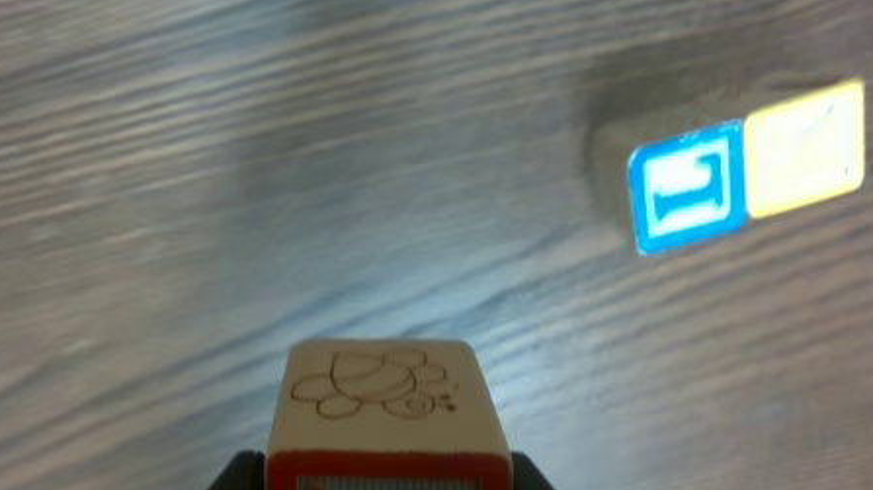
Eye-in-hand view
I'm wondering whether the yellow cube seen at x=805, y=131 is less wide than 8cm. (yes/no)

Yes

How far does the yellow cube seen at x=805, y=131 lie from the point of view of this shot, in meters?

0.162

